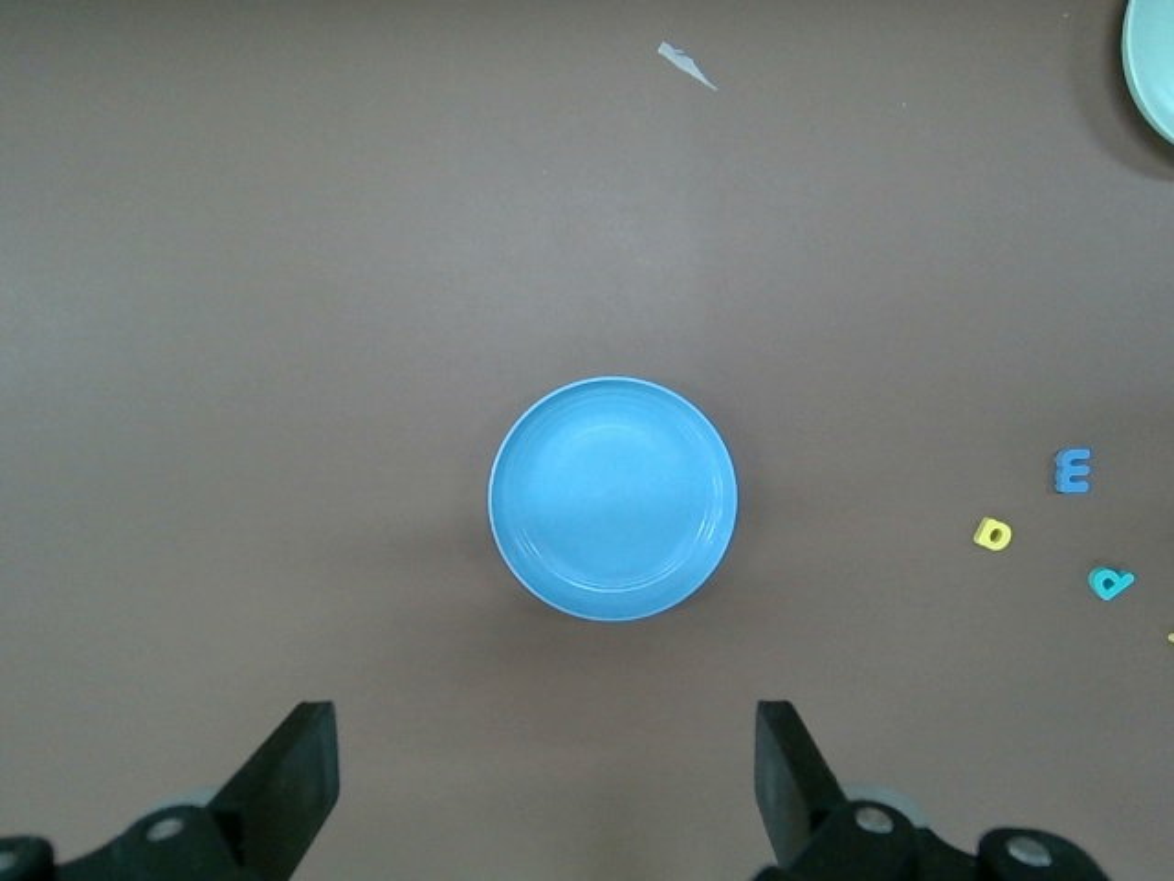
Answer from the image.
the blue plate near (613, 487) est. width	20 centimetres
